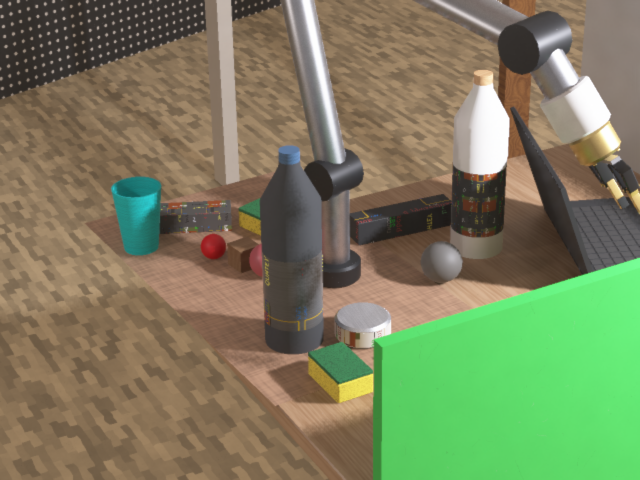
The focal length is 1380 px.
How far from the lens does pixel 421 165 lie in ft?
14.844

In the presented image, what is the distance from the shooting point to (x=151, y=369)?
346.9 centimetres

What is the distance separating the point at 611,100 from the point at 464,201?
50.5 cm

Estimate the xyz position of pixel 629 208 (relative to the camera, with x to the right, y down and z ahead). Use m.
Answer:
(0.543, -0.055, 2.419)

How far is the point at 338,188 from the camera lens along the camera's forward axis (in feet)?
6.983

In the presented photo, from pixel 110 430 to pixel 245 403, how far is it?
1.080ft

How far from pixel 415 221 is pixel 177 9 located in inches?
135.20

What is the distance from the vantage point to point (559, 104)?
67.86 inches

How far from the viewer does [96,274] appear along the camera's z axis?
3.909 metres

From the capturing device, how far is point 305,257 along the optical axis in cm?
196.8

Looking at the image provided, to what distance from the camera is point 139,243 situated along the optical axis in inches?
90.75

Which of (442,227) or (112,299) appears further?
(112,299)

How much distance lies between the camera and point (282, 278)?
198.0cm

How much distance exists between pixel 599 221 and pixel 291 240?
2.215 feet

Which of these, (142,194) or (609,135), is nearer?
(609,135)

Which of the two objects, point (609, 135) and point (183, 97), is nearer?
point (609, 135)

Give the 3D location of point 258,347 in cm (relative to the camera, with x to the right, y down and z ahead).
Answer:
(-9.2, 16.0, 205.7)

